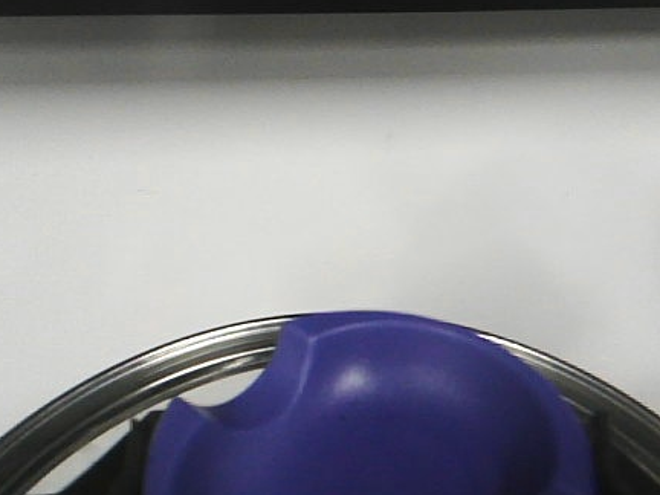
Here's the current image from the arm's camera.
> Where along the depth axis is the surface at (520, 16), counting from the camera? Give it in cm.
37.8 cm
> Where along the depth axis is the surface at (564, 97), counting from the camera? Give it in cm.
39.7 cm
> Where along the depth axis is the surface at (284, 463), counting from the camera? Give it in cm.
11.1 cm
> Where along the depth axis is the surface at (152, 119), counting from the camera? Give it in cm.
38.4 cm
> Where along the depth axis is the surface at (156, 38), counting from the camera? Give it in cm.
36.8 cm
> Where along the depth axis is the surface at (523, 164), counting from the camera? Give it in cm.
41.3 cm
